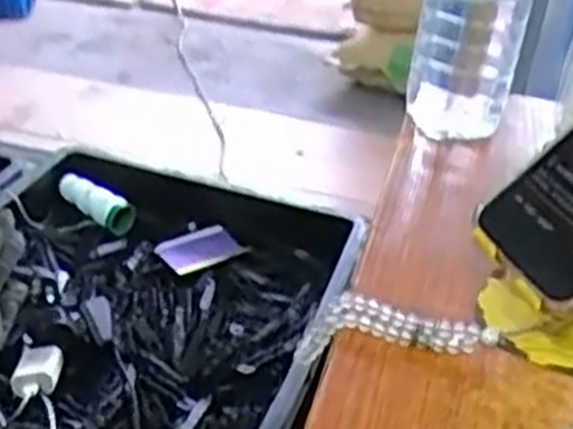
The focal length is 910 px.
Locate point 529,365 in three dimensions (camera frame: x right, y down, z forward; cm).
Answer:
(11.6, 7.2, 44.5)

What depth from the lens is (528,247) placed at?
1.442ft

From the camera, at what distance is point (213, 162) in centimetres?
185.2

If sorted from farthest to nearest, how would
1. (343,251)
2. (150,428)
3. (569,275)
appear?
(343,251) → (150,428) → (569,275)

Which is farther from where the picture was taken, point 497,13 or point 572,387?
point 497,13

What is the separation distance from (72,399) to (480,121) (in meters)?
0.468

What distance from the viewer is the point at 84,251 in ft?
3.507

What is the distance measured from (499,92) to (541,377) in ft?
0.785

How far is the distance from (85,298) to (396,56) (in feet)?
4.491

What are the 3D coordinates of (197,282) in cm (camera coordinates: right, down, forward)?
(-9.9, 7.6, 101.4)

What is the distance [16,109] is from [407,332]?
62.65 inches

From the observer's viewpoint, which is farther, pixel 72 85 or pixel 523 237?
pixel 72 85

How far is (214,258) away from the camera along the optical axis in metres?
1.071

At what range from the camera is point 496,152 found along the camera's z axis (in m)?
0.637

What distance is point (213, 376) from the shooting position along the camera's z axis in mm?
909

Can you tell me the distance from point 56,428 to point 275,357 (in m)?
0.233

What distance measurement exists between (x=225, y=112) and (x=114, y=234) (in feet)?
3.062

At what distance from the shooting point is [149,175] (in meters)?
1.144

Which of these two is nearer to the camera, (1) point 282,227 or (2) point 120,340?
(2) point 120,340

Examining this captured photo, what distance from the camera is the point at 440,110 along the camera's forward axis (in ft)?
2.092

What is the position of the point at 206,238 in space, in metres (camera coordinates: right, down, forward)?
(-0.096, 0.029, 1.097)

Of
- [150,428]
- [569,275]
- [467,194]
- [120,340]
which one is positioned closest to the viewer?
[569,275]

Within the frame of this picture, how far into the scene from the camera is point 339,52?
2281 mm
